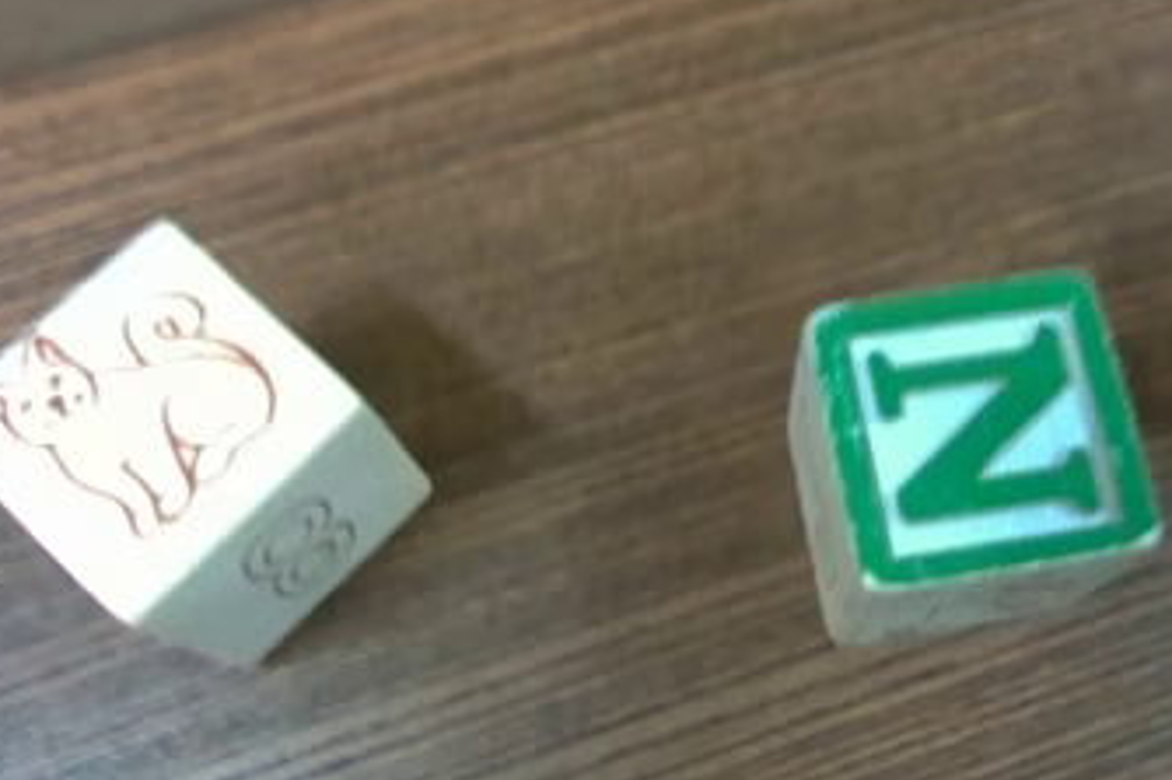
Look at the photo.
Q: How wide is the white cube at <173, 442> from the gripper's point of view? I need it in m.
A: 0.039 m
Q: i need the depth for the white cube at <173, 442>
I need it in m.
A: 0.109 m
